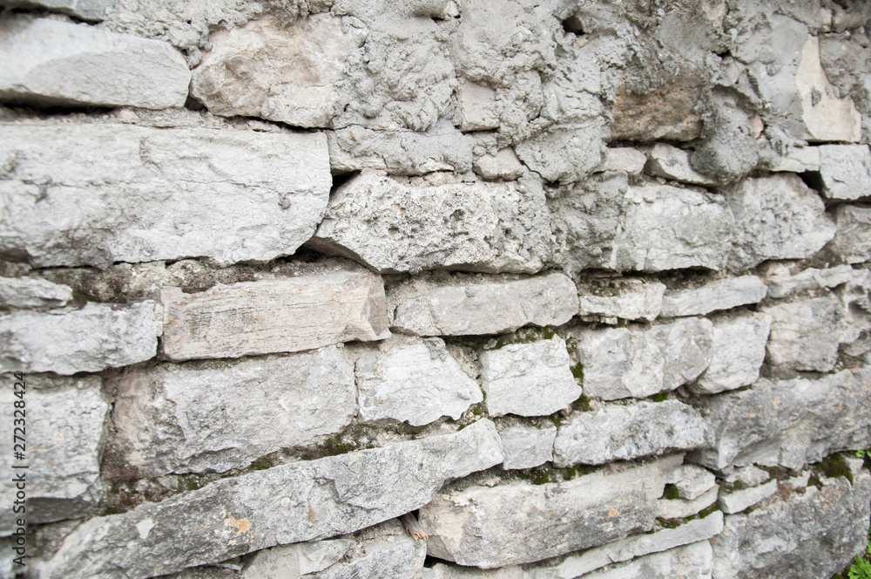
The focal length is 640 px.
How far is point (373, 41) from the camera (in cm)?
87.8
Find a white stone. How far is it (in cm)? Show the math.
Location: (528, 378)
Opposite edges: (482, 382), (573, 376)
Apparent size = √((573 − 482)² + (382 − 376)²) = 91 px
True size ≈ 14.6 cm
Distance = focal length × true size / apparent size = 640 × 14.6 / 91 = 102.7 cm
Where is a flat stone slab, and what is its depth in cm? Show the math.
Location: (273, 315)
Opposite edges: (164, 327), (383, 303)
Apparent size = √((383 − 164)² + (327 − 303)²) = 220 px
True size ≈ 29.2 cm
Distance = focal length × true size / apparent size = 640 × 29.2 / 220 = 84.9 cm
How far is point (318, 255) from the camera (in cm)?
93.1
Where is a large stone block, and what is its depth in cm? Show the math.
Location: (229, 411)
Opposite edges: (116, 430), (354, 390)
Apparent size = √((354 − 116)² + (430 − 390)²) = 241 px
True size ≈ 31.4 cm
Distance = focal length × true size / apparent size = 640 × 31.4 / 241 = 83.4 cm
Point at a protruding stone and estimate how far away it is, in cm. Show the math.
Location: (437, 225)
Opposite edges: (320, 223), (549, 228)
Apparent size = √((549 − 320)² + (228 − 223)²) = 229 px
True size ≈ 33.2 cm
Distance = focal length × true size / apparent size = 640 × 33.2 / 229 = 92.8 cm
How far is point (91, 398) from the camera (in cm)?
76.2
